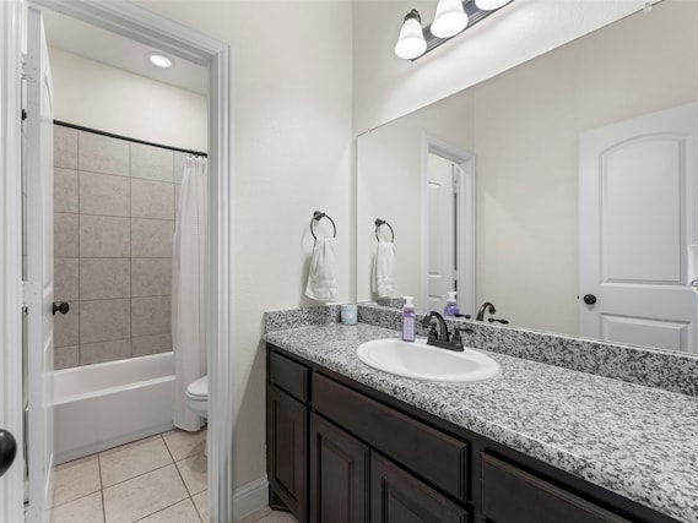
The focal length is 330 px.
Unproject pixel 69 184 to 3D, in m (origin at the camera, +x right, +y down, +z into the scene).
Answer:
(-2.04, -0.56, 2.36)

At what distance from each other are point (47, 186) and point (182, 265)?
109 cm

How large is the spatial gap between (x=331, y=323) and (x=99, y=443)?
5.36ft

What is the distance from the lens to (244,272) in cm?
155

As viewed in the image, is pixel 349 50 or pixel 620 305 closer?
pixel 620 305

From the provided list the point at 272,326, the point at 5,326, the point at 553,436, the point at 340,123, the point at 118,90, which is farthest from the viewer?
the point at 118,90

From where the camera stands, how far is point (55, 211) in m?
2.32

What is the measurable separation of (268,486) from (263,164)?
1.56 m

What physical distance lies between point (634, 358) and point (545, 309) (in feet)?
0.91

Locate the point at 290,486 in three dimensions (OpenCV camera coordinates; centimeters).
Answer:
(-25, 96, 141)

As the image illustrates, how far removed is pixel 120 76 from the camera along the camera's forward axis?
8.33 feet

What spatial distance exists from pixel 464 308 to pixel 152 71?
2.88m

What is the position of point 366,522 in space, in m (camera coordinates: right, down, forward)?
(0.05, 0.81, 1.03)

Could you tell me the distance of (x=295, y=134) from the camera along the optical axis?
5.67 feet

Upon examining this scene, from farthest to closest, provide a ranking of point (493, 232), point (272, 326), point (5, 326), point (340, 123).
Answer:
point (340, 123) → point (272, 326) → point (493, 232) → point (5, 326)

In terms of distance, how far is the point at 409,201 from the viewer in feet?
5.70

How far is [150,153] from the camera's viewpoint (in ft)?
8.91

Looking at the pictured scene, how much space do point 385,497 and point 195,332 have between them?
1.89m

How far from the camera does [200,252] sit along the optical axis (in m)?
2.47

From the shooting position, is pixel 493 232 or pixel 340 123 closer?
pixel 493 232

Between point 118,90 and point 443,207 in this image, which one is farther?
point 118,90

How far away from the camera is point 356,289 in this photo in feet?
6.38

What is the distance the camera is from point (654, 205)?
962 millimetres
